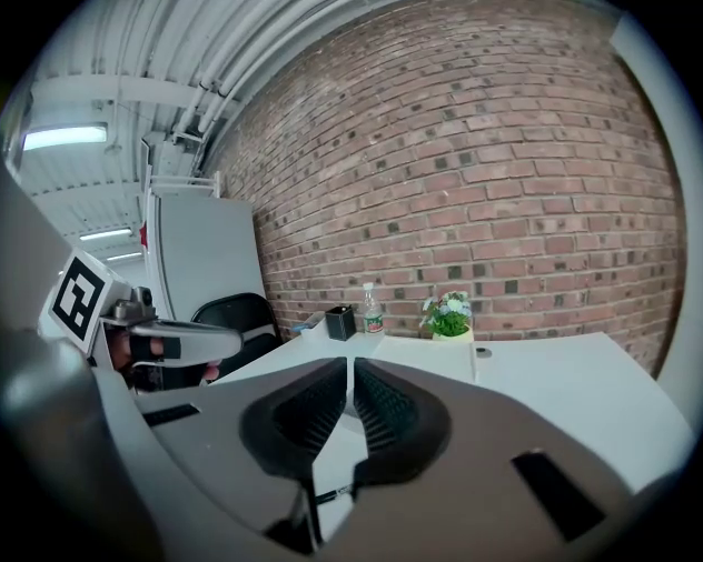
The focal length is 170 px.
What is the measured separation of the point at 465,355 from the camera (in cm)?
31.8

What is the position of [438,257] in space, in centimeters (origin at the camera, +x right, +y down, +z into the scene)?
(28.3, -7.6, 50.5)

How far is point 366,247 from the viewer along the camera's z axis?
62.8 centimetres

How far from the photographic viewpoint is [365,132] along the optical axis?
52.1 centimetres

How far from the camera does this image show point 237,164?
101.8 centimetres

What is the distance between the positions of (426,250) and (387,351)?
1.119 feet

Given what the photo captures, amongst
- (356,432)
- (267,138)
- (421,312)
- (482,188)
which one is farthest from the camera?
(267,138)

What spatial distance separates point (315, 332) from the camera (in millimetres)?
687

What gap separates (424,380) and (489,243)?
54.1 centimetres

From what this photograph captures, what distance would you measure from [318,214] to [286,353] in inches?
23.72

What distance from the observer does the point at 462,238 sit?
17.94 inches

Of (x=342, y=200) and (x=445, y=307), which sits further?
(x=342, y=200)

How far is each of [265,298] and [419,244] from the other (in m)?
0.863

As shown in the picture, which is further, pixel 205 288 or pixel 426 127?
pixel 205 288

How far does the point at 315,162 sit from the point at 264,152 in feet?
1.641

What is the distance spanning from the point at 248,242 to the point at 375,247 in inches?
28.10

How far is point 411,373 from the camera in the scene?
77 millimetres

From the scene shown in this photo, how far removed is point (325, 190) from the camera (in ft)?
2.188

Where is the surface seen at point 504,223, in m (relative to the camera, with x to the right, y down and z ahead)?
(0.453, -0.167, 0.380)

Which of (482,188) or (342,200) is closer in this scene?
(482,188)

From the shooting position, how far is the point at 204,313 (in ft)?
1.956

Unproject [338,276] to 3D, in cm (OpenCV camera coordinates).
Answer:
(-5.5, -2.2, 72.1)

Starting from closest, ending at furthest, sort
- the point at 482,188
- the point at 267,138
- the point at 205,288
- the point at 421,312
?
the point at 482,188 → the point at 421,312 → the point at 205,288 → the point at 267,138
